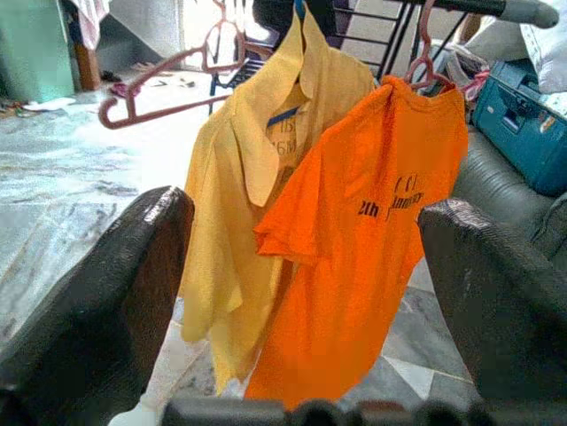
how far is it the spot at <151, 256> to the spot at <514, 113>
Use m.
Going straight from the spot at <151, 256> to the spot at <514, 113> covers 1.279 m.

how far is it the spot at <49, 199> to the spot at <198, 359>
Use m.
Going straight from the spot at <49, 199> to the spot at <198, 359> covers 0.902 m.

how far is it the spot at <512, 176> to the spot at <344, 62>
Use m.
Going straight from the spot at <512, 176> to the spot at <344, 62> covers 0.749 m.

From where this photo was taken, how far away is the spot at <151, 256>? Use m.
Along the camera's viewing axis, the spot at <151, 256> is 0.069 m out.

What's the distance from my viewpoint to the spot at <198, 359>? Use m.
In camera coordinates, the spot at <198, 359> has a depth of 0.913 m.

